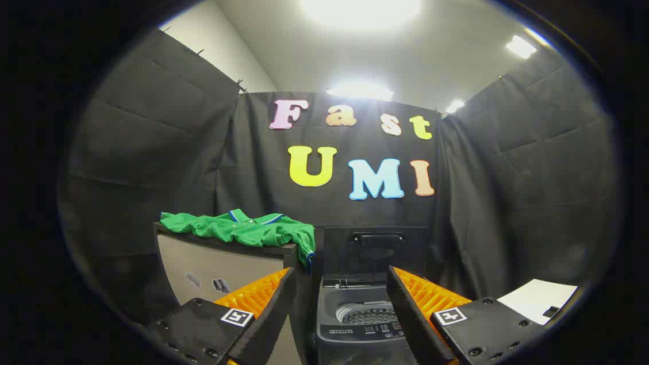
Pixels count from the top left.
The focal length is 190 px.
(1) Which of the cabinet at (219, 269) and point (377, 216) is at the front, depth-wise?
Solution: cabinet at (219, 269)
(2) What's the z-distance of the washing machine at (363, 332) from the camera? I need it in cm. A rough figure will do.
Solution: 27
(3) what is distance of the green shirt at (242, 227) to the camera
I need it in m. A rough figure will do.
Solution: 0.36
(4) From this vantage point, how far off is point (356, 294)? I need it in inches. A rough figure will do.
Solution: 19
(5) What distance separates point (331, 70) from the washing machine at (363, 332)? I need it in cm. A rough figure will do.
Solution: 310
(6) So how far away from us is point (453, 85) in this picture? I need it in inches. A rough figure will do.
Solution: 86
